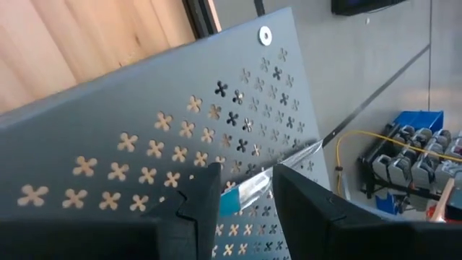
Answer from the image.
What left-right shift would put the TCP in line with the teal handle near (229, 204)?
1.0 cm left
